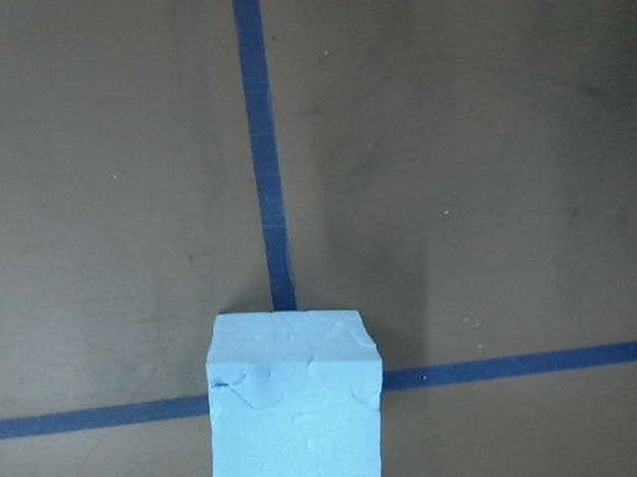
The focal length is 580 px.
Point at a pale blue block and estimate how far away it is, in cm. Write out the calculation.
Position in the image: (294, 377)
Edge pixels: (210, 415), (378, 412)
Apparent size = √((378 - 210)² + (415 - 412)²) = 168 px
Actual size ≈ 5.8 cm
Distance = focal length · actual size / apparent size = 580 · 5.8 / 168 = 20.0 cm
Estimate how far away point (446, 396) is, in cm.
26.1
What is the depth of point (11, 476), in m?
0.269
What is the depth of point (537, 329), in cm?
25.3
